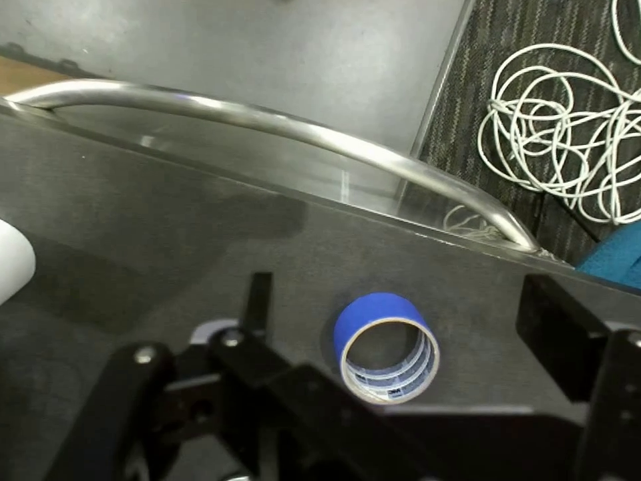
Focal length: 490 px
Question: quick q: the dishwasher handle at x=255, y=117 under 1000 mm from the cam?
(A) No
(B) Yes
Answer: B

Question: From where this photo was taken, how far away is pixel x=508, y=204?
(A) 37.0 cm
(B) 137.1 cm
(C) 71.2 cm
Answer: B

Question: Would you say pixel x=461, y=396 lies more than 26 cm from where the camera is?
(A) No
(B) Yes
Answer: B

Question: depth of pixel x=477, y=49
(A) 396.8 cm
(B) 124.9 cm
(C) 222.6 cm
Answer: B

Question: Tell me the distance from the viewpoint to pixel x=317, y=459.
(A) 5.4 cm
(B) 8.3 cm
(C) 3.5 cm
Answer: B

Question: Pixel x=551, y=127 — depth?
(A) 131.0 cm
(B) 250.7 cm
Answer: A

